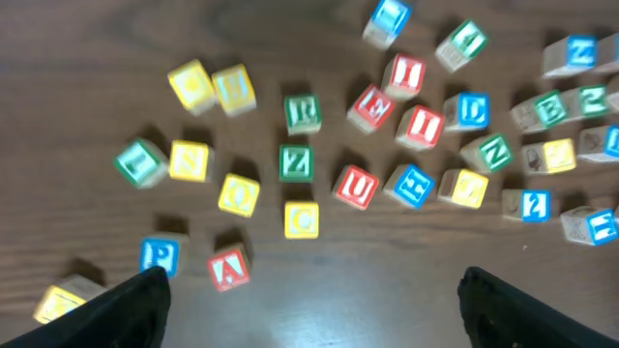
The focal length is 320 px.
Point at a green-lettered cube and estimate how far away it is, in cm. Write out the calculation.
Location: (295, 155)
Edge pixels: (296, 146), (296, 181)
Apparent size = 181 - 146 = 35 px
Physical size: about 3.0 cm
Distance = focal length * physical size / apparent size = 320 * 3.0 / 35 = 27.4 cm
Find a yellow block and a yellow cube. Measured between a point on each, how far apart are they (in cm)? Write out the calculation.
Yellow block: at (471, 184), depth: about 29.3 cm
Yellow cube: at (302, 211), depth: about 27.5 cm
Gap across the image: about 16.0 cm
Depth gap = 29.3 - 27.5 = 1.8 cm
Straight-line distance = sqrt(gap across the image^2 + depth gap^2) = sqrt(16.0^2 + 1.8^2) = 16.1 cm
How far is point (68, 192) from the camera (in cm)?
28.3
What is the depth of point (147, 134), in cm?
29.2
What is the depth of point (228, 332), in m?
0.30
